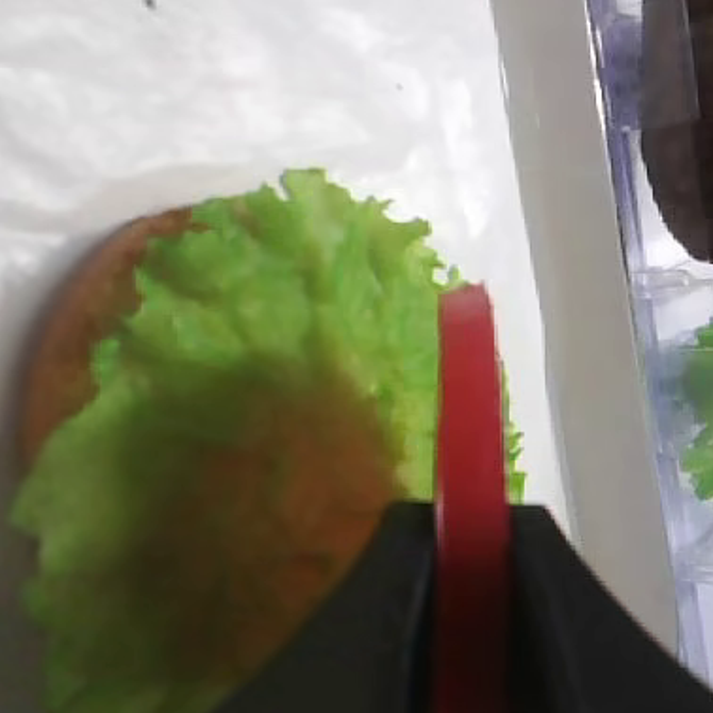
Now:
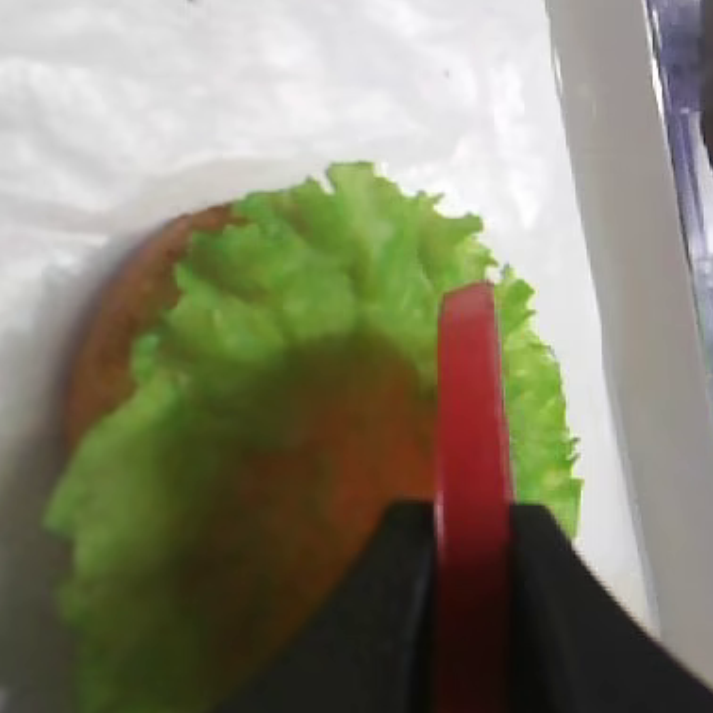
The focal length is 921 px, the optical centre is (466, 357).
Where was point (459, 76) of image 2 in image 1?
[411, 89]
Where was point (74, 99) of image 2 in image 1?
[36, 102]
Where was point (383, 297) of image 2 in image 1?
[336, 299]
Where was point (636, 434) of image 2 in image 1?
[575, 439]
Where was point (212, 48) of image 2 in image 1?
[172, 55]
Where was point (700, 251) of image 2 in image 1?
[638, 264]
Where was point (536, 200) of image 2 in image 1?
[483, 212]
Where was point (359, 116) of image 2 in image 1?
[314, 125]
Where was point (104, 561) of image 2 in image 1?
[63, 556]
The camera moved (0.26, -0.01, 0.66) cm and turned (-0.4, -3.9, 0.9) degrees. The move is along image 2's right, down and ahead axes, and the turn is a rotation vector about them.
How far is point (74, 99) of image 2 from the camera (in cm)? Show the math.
Same point in image 1: (36, 102)
Lens distortion: small
Corrected for the turn = (36, 102) rotated by (0.4, 3.9, -0.9) degrees = (106, 109)
Disparity in x = 106 - 74 = 32 px
Pixels from centre = 106 - 466 = -360 px
Depth = (focal length * move right - pixels from centre * move ahead) / disparity = (921 * 0.26 - (-360) * 0.66) / 32 = (239.46 - (-237.6)) / 32 = 477.06 / 32 = 14.9 cm
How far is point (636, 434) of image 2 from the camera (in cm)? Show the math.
Same point in image 1: (575, 439)
Lens distortion: small
Corrected for the turn = (575, 439) rotated by (0.4, 3.9, -0.9) degrees = (640, 431)
Disparity in x = 640 - 636 = 4 px, too small to triangulate
Depth by eye ~ 26.3 cm
